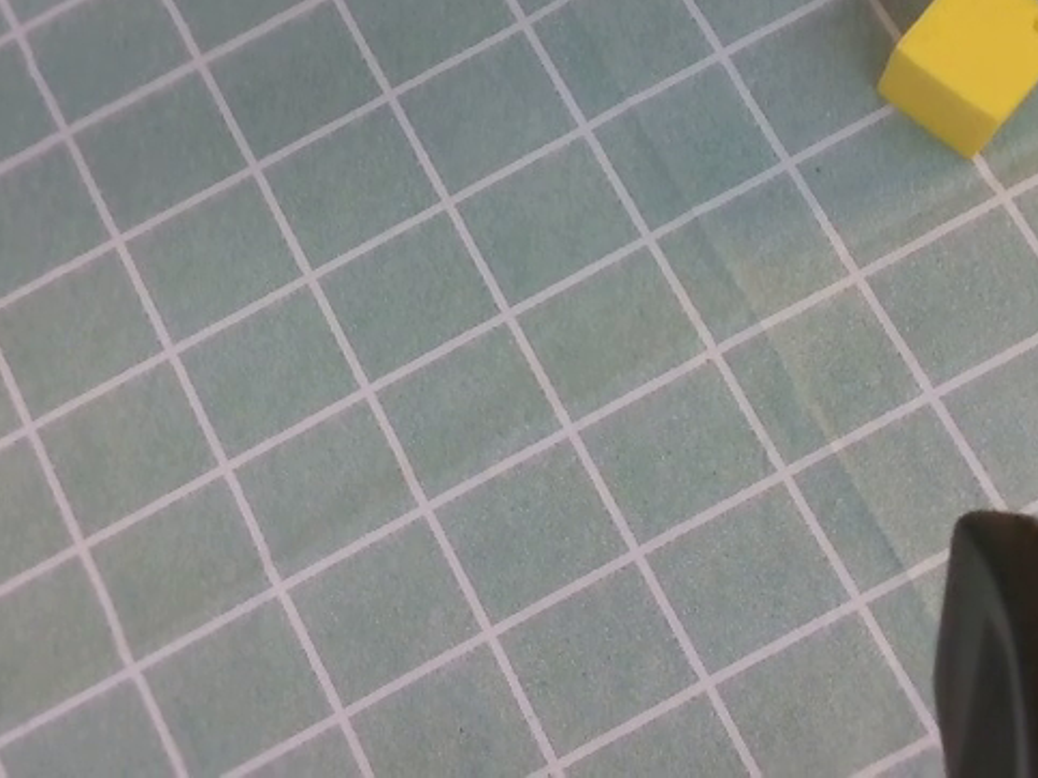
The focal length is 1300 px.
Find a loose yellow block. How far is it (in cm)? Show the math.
Position in the image: (976, 52)
Opposite edges: (923, 13), (1023, 98)
Span in the image = sqrt((1023 - 923)**2 + (98 - 13)**2) = 131 px
Actual span ~ 3.5 cm
Distance from the camera = focal length * actual span / span in the image = 1300 * 3.5 / 131 = 34.7 cm
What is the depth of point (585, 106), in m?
0.40
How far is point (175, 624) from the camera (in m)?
0.38
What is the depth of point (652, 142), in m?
0.40
